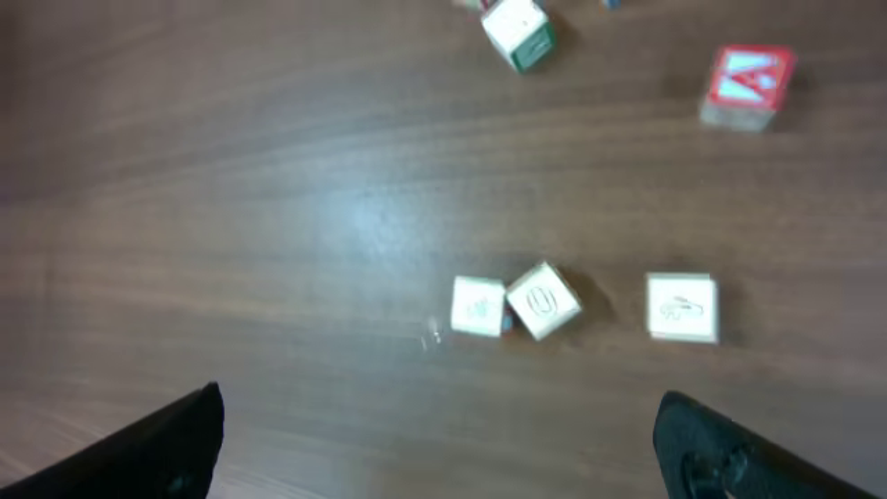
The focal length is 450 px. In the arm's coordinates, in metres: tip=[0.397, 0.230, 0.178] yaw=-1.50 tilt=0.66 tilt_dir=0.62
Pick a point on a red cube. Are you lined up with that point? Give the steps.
Red cube: pixel (749, 86)
Spot straight below the gripper: (562, 342)
Gap right in the picture ≈ 0.097 m
Gap up in the picture ≈ 0.128 m
Picture right, in the arm's axes = (cos(yaw), sin(yaw)) = (cos(-1.50), sin(-1.50)) = (0.071, -0.997)
Picture up, in the arm's axes = (-sin(yaw), cos(yaw)) = (0.997, 0.071)
Move = gap right × picture right + gap up × picture up = 0.097 × (0.071, -0.997) + 0.128 × (0.997, 0.071) = (0.135, -0.088) m
Target = tip + move = (0.397, 0.230) + (0.135, -0.088) = (0.532, 0.142) m
Distance to move = √(0.135² + (-0.088)²) = 0.161 m
Lined up (within 0.02 m)? 0.161 ≥ 0.02, so no
